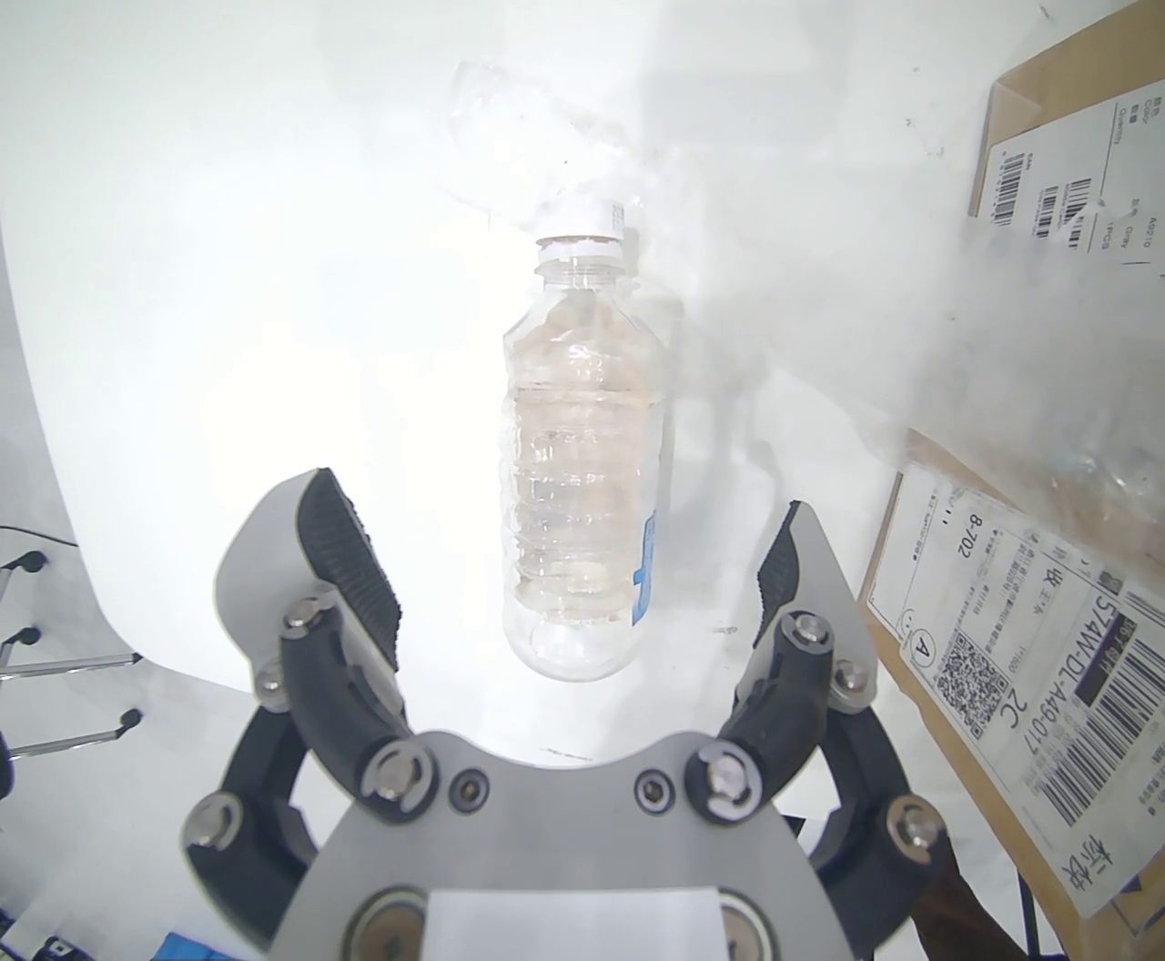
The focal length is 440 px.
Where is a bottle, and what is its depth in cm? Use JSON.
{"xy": [584, 401], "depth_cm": 14.1}
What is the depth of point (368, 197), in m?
0.179
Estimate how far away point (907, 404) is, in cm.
18.1
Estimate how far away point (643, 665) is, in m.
0.254
